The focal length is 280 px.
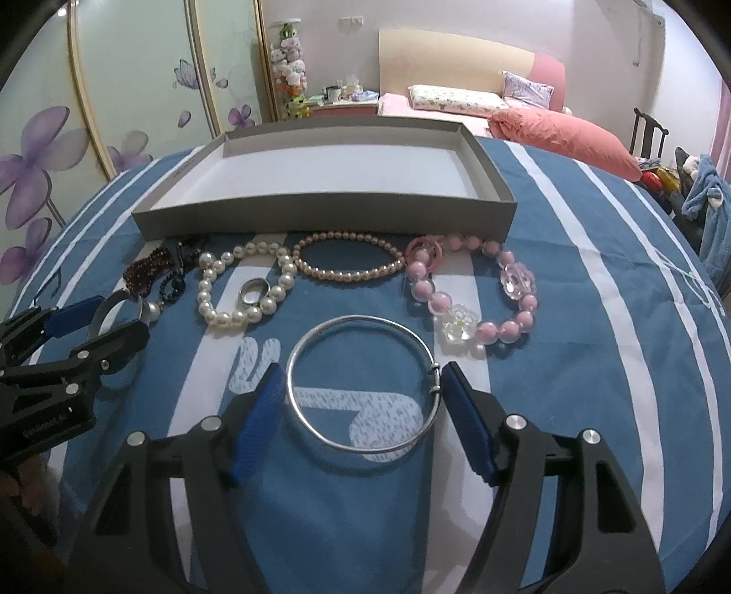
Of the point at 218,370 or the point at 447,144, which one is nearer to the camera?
the point at 218,370

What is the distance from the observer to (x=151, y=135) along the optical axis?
32.28 inches

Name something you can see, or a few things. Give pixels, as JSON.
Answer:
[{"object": "small pink pearl strand", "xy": [346, 260]}, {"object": "pink bead bracelet", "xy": [475, 297]}, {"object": "thin silver bangle", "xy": [360, 384]}, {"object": "white pearl bracelet", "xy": [241, 287]}]

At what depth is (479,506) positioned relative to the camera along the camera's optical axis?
88mm

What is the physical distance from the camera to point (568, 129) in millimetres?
791

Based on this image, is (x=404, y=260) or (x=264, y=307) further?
(x=404, y=260)

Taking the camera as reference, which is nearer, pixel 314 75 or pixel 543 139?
pixel 543 139

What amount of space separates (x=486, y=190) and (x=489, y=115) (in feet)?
5.646

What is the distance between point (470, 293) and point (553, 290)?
0.064 meters

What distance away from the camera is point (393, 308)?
156mm

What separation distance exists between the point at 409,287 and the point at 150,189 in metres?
0.414

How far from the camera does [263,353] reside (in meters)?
0.140

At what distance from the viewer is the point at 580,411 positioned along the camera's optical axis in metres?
0.107

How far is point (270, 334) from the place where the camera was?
0.148m

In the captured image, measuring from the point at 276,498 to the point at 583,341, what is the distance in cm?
18.7

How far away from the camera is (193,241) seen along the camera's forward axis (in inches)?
7.97

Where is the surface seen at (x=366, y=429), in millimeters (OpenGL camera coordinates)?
(1, -58, -115)

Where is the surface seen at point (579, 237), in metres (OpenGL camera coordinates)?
(0.194, 0.055, -0.195)
